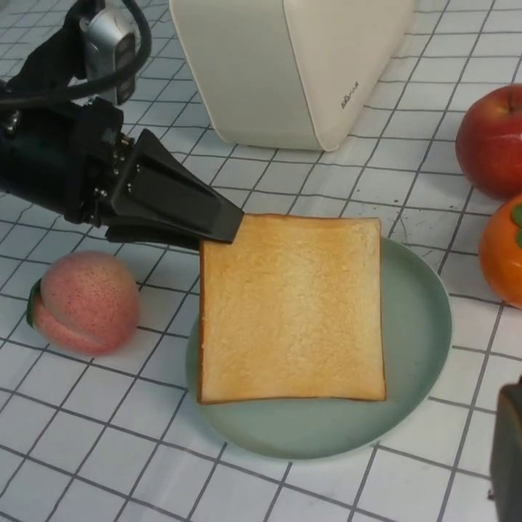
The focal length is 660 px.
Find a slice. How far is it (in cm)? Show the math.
Pixel: (291, 328)
Opposite edges: (289, 216), (292, 397)
Apparent span = √((292 − 289)² + (397 − 216)²) = 181 px
Real span ≈ 11.7 cm
Depth = focal length × real span ÷ apparent span = 660 × 11.7 ÷ 181 = 42.7 cm
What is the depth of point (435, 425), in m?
0.40
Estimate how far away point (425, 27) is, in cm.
68.6
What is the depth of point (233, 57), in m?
0.52
